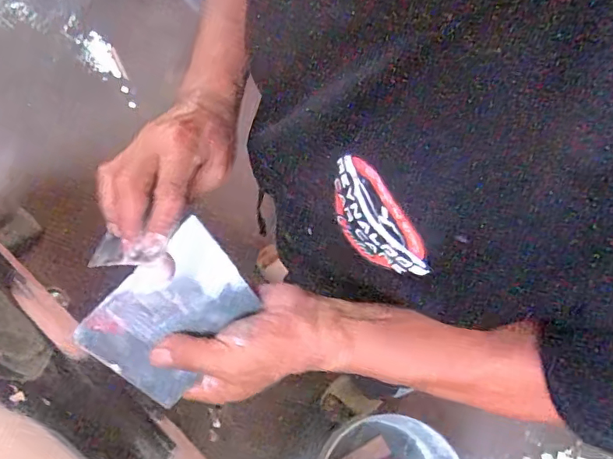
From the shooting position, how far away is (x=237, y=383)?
0.349m

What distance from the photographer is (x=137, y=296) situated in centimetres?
36.0

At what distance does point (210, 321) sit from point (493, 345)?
19.8 centimetres

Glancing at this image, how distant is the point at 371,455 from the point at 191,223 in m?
1.024

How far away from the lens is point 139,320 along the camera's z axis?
0.362m

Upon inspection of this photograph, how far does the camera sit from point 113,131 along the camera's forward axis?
6.081ft

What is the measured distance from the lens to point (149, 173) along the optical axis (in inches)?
14.42

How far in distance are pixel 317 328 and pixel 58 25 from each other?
183.0 cm

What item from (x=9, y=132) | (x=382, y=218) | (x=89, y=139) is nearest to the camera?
(x=382, y=218)

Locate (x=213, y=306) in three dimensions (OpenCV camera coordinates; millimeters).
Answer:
(-68, 56, 366)

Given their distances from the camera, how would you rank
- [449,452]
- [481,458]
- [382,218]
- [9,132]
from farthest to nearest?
1. [9,132]
2. [481,458]
3. [449,452]
4. [382,218]

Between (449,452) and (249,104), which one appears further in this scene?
(449,452)

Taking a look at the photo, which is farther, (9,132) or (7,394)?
(9,132)

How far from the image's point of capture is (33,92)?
169.9 cm

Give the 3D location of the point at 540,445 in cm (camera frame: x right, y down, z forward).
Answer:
(59.2, 54.9, 132.0)

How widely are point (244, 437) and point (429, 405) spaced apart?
481 millimetres

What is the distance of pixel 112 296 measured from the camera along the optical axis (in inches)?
14.03

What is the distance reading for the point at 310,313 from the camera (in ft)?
1.189

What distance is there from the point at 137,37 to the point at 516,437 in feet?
6.282

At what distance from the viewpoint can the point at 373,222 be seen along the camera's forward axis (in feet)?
0.942

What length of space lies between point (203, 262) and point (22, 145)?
1573 millimetres

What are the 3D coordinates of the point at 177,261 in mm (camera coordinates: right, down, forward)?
(-93, 23, 363)
